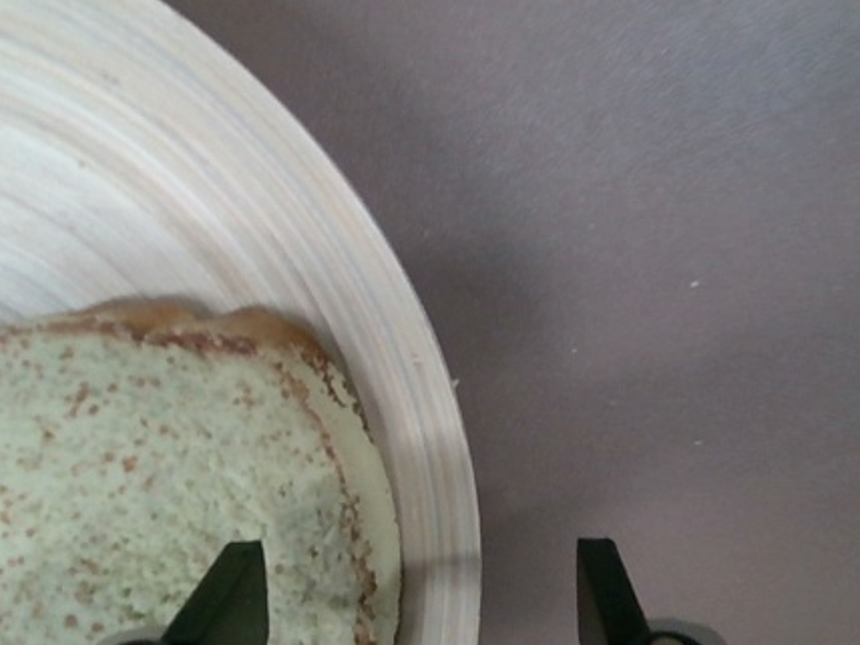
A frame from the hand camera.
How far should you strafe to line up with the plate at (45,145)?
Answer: Left by 0.084 m.
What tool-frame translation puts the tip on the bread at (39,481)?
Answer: Left by 0.085 m, then up by 0.016 m, then forward by 0.011 m.
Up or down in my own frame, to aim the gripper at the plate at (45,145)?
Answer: Up.
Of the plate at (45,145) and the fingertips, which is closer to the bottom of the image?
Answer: The fingertips.
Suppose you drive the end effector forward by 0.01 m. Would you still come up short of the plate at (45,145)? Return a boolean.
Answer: True
